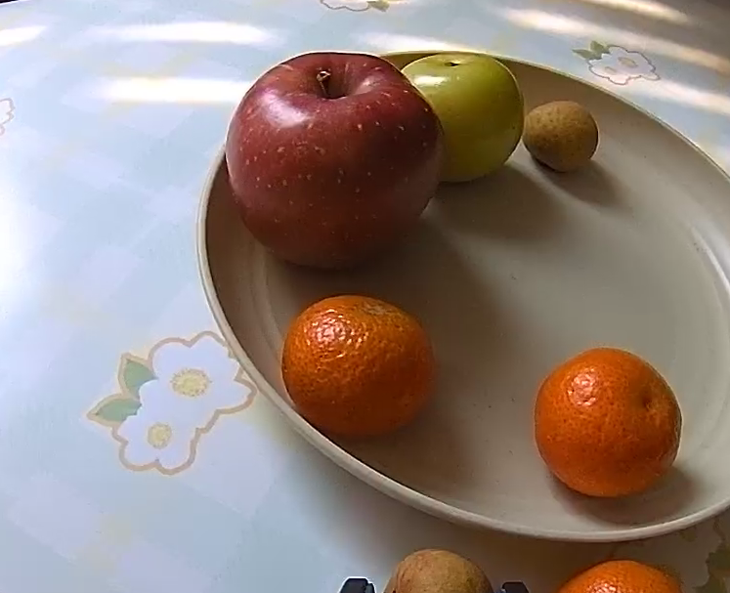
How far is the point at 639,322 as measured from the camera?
230 millimetres

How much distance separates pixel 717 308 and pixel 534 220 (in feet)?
0.24

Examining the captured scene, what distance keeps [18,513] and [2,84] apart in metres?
0.20

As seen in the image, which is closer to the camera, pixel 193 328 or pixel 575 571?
pixel 575 571

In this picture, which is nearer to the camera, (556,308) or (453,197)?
(556,308)

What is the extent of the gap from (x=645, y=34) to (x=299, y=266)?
0.28 m

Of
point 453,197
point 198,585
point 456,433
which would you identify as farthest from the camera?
point 453,197

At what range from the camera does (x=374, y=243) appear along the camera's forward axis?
20.2cm

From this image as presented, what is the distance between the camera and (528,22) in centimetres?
36.2

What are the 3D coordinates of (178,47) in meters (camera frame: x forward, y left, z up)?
(0.306, 0.083, 0.112)

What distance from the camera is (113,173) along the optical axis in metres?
0.25

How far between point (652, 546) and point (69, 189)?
0.22m

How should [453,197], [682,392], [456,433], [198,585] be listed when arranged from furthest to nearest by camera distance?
[453,197], [682,392], [456,433], [198,585]

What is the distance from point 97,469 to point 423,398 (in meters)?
0.09

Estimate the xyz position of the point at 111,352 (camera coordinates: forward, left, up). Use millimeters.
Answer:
(201, 73, -14)

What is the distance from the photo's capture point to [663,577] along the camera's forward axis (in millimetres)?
147

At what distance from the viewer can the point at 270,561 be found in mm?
169

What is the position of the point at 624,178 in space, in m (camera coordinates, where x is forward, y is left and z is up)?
(0.273, -0.100, 0.049)

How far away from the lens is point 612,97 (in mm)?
273

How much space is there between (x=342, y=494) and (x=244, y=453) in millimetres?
28

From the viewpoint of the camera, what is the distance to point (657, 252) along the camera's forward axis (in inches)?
9.90

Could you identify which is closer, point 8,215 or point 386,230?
point 386,230

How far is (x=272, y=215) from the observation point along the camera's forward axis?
189 mm
